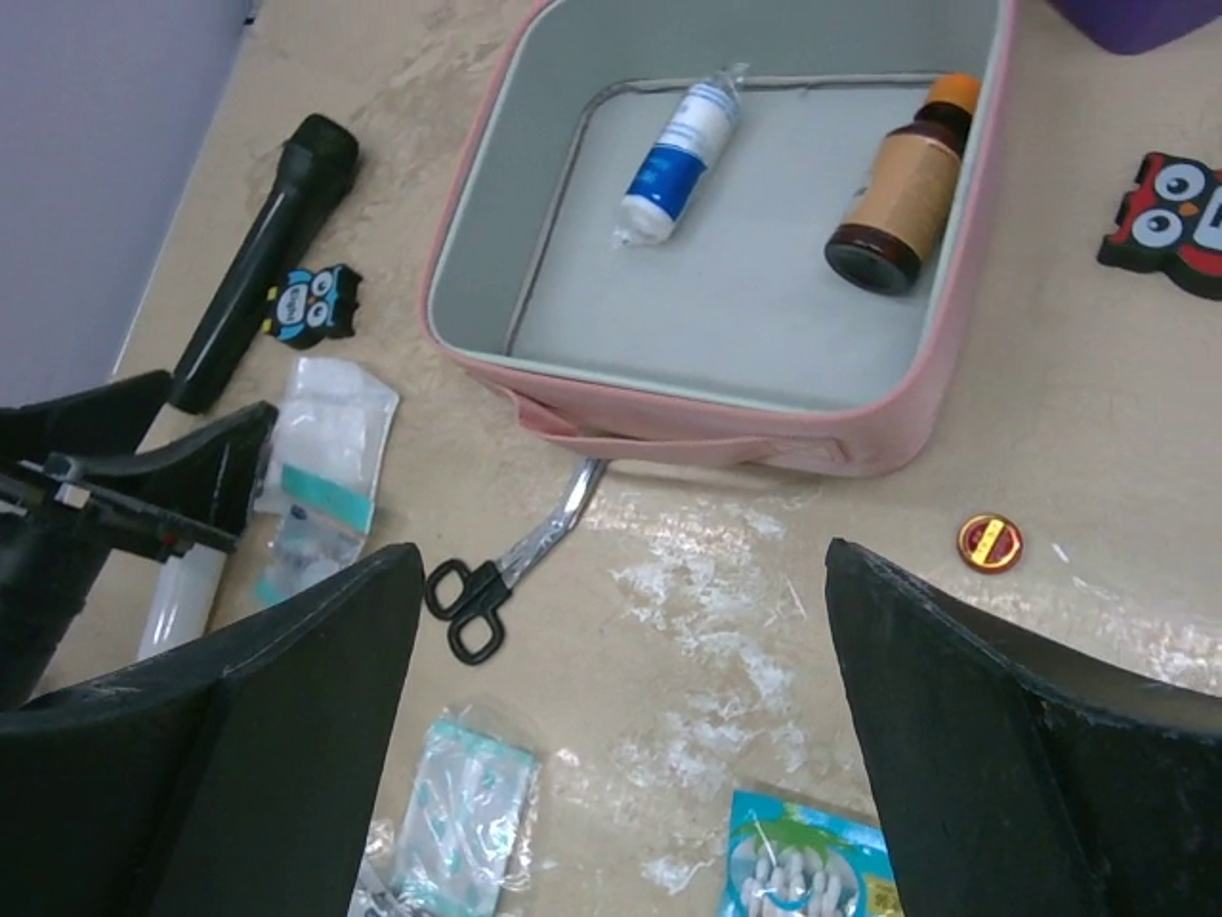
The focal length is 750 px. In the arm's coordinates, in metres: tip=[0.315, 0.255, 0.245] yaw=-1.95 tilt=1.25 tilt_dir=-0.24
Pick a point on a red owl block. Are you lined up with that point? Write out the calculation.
Red owl block: pixel (1169, 222)
Where the gripper would land if it went straight down: (823, 662)
Error right in the picture ≈ 0.167 m
Error up in the picture ≈ 0.173 m
Picture right, in the arm's axes = (cos(yaw), sin(yaw)) = (cos(-1.95), sin(-1.95)) = (-0.370, -0.929)
Picture up, in the arm's axes = (-sin(yaw), cos(yaw)) = (0.929, -0.370)
Move = error right · picture right + error up · picture up = 0.167 · (-0.370, -0.929) + 0.173 · (0.929, -0.370) = (0.099, -0.219) m
New position = tip + move = (0.315, 0.255) + (0.099, -0.219) = (0.414, 0.036) m
Distance to move = √(0.099² + (-0.219)²) = 0.240 m
Lined up (within 0.02 m)? 0.240 ≥ 0.02, so no
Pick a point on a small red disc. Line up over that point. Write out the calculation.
Small red disc: pixel (988, 543)
Where the gripper would land if it went straight down: (823, 662)
Error right in the picture ≈ 0.076 m
Error up in the picture ≈ 0.047 m
Picture right, in the arm's axes = (cos(yaw), sin(yaw)) = (cos(-1.95), sin(-1.95)) = (-0.370, -0.929)
Picture up, in the arm's axes = (-sin(yaw), cos(yaw)) = (0.929, -0.370)
Move = error right · picture right + error up · picture up = 0.076 · (-0.370, -0.929) + 0.047 · (0.929, -0.370) = (0.016, -0.088) m
New position = tip + move = (0.315, 0.255) + (0.016, -0.088) = (0.331, 0.167) m
Distance to move = √(0.016² + (-0.088)²) = 0.089 m
Lined up already (within 0.02 m)? 0.089 ≥ 0.02, so no
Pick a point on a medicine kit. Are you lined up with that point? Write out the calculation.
Medicine kit: pixel (690, 411)
Where the gripper would land if it went straight down: (823, 662)
Error right in the picture ≈ -0.031 m
Error up in the picture ≈ 0.095 m
Picture right, in the arm's axes = (cos(yaw), sin(yaw)) = (cos(-1.95), sin(-1.95)) = (-0.370, -0.929)
Picture up, in the arm's axes = (-sin(yaw), cos(yaw)) = (0.929, -0.370)
Move = error right · picture right + error up · picture up = -0.031 · (-0.370, -0.929) + 0.095 · (0.929, -0.370) = (0.100, -0.006) m
New position = tip + move = (0.315, 0.255) + (0.100, -0.006) = (0.415, 0.249) m
Distance to move = √(0.100² + (-0.006)²) = 0.100 m
Lined up (within 0.02 m)? 0.100 ≥ 0.02, so no
